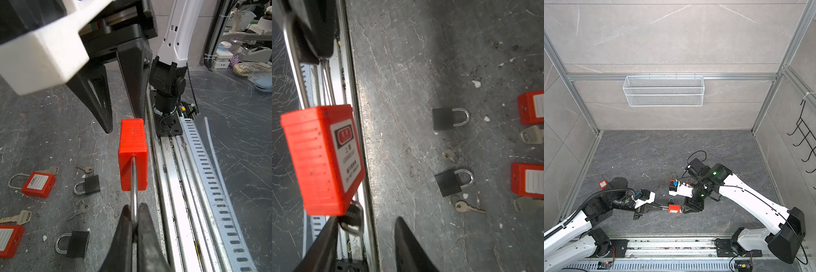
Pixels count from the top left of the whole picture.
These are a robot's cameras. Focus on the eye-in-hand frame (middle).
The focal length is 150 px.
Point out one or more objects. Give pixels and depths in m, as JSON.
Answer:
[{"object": "silver key", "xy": [352, 218], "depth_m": 0.075}]

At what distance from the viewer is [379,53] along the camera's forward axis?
28.0cm

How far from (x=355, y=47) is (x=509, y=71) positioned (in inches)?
9.92

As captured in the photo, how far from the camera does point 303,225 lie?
27.7 cm

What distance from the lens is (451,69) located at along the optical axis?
0.892 feet

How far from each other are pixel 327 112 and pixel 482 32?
0.953 feet

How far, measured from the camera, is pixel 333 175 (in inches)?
2.27

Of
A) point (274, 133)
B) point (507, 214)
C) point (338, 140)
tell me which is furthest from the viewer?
point (274, 133)

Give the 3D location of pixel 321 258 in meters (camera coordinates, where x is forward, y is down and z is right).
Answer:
(0.053, 0.045, -0.033)

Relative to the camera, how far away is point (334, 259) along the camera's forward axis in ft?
0.186

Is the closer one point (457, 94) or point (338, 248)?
point (338, 248)

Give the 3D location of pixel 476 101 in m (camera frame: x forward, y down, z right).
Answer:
(0.268, -0.049, 0.098)

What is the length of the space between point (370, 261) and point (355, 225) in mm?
256

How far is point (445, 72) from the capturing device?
27.2 centimetres

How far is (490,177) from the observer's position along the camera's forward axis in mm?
264

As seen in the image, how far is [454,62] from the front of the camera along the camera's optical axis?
10.70 inches

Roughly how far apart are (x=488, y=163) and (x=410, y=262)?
228 millimetres
